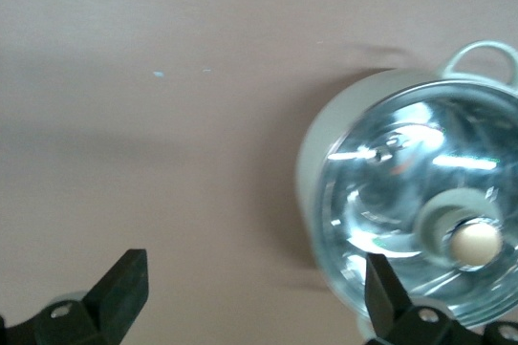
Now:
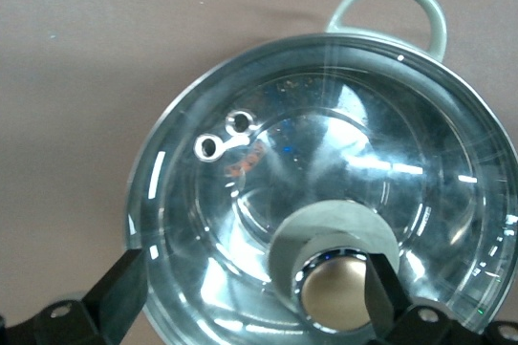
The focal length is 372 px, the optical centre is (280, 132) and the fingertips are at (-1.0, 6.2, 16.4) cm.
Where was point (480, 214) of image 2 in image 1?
out of view
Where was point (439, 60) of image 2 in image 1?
out of view
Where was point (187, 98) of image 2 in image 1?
[360, 121]
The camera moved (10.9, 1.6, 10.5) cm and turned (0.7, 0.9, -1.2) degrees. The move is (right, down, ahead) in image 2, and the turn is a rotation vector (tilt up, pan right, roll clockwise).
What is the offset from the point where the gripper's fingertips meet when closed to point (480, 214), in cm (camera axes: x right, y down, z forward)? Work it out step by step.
Same point in image 1: out of view, so can't triangulate
Depth by eye: about 23.7 cm
Right of the camera: about 12.9 cm
Down from the camera: about 5.3 cm
From the fingertips = (right, down, depth) - fingertips = (12.9, 5.3, 23.7) - (-1.0, 6.2, 16.4) = (13.9, -0.9, 7.3) cm
Between the fingers? no
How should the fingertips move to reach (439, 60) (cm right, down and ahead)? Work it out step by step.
Same point in image 1: out of view, so can't triangulate
Depth by eye: about 21.8 cm
Right of the camera = (x - centre x) * depth / focal length = (439 - 280) * 21.8 / 372 = 9.3 cm
Down from the camera = (y - centre y) * depth / focal length = (60 - 132) * 21.8 / 372 = -4.2 cm
From the fingertips = (right, down, depth) - fingertips = (9.3, -4.2, 21.8) - (-1.0, 6.2, 16.4) = (10.3, -10.4, 5.4) cm
Between the fingers? no
